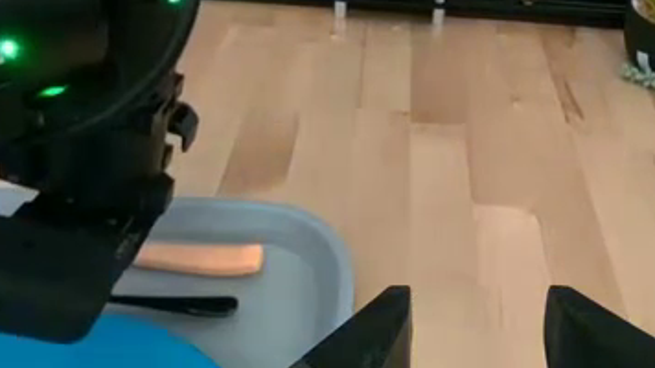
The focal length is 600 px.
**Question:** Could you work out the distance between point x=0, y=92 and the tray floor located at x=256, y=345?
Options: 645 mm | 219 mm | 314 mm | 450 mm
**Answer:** 219 mm

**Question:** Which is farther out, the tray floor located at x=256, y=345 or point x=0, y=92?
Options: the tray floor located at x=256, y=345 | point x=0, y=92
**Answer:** the tray floor located at x=256, y=345

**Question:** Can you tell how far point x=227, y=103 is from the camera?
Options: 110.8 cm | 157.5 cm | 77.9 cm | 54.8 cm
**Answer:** 54.8 cm

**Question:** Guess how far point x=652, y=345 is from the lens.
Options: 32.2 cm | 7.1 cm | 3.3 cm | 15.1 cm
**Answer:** 7.1 cm

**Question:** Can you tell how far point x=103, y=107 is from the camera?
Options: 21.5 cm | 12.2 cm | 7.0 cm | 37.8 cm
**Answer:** 21.5 cm

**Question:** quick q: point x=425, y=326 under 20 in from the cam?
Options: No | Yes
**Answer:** Yes

